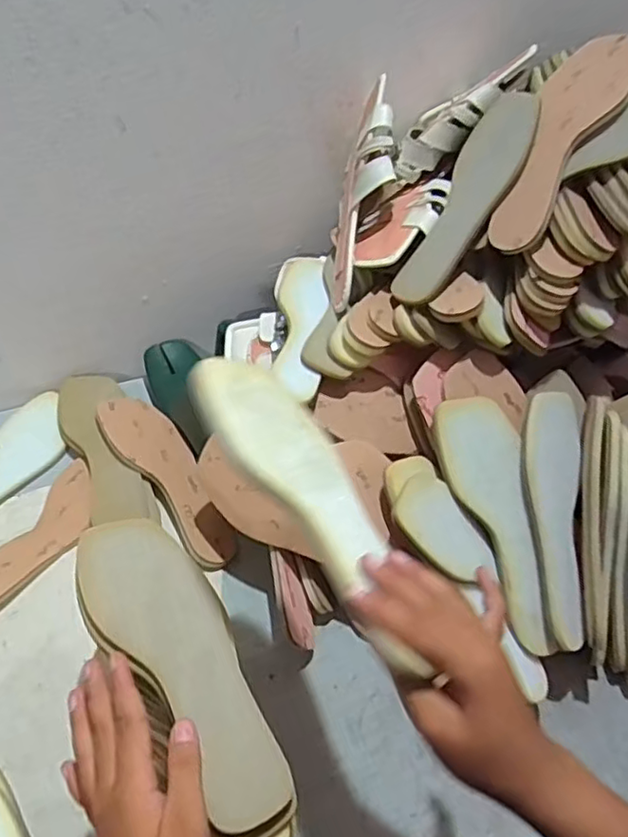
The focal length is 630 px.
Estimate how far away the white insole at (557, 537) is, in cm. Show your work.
Edge pixels: (555, 390), (560, 650)
Real size ≈ 24.7 cm
Size in the image = √((560 - 555)² + (650 - 390)²) = 260 px
Distance = focal length × real size / size in the image = 630 × 24.7 / 260 = 59.9 cm
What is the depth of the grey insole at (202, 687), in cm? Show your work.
Edge pixels: (107, 522), (264, 836)
Real size ≈ 24.7 cm
Size in the image = √((264 - 107)² + (836 - 522)²) = 351 px
Distance = focal length × real size / size in the image = 630 × 24.7 / 351 = 44.3 cm
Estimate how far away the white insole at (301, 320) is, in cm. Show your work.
Edge pixels: (303, 257), (301, 402)
Real size ≈ 16.2 cm
Size in the image = √((303 - 301)² + (402 - 257)²) = 145 px
Distance = focal length × real size / size in the image = 630 × 16.2 / 145 = 70.4 cm
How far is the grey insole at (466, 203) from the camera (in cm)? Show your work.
Edge pixels: (529, 92), (410, 304)
Real size ≈ 24.1 cm
Size in the image = √((529 - 410)² + (304 - 92)²) = 243 px
Distance = focal length × real size / size in the image = 630 × 24.1 / 243 = 62.5 cm
